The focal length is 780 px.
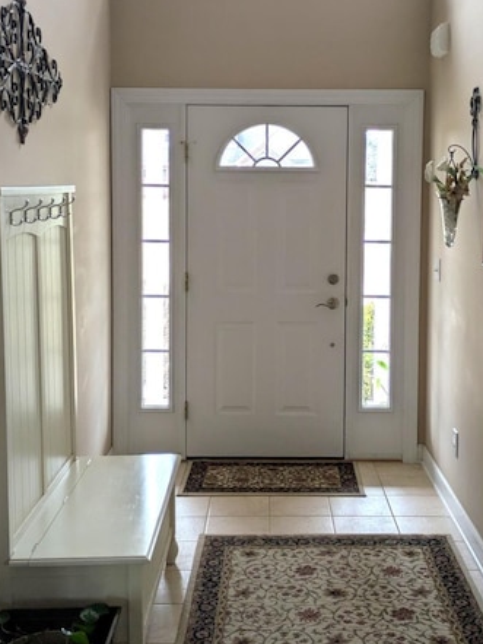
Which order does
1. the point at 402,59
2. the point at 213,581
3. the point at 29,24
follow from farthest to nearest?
the point at 402,59, the point at 213,581, the point at 29,24

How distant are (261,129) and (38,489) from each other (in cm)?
228

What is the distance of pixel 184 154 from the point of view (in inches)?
162

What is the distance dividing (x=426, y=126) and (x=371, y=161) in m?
0.34

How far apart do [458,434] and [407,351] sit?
790 millimetres

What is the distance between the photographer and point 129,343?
4.29 meters

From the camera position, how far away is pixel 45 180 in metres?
2.88

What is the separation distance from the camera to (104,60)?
3.87 metres

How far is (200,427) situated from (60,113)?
1977 mm

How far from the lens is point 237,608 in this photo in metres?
2.94

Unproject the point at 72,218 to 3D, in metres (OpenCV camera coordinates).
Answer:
(-0.69, -0.43, 3.20)

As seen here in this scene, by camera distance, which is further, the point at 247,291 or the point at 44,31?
the point at 247,291

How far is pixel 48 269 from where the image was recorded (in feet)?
8.97

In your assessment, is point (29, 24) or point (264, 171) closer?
point (29, 24)

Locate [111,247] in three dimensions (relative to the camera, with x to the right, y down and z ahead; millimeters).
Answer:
(-683, -400, 4160)

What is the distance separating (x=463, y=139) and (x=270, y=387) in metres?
1.74

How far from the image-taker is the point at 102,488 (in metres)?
2.87

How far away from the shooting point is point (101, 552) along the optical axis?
2.39 metres

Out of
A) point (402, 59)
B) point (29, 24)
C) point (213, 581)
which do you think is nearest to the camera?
point (29, 24)

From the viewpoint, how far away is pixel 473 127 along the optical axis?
10.2ft

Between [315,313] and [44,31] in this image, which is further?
[315,313]

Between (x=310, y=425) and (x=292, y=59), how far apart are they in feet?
6.50

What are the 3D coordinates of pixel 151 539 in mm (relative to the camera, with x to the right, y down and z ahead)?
(-271, 653, 2476)
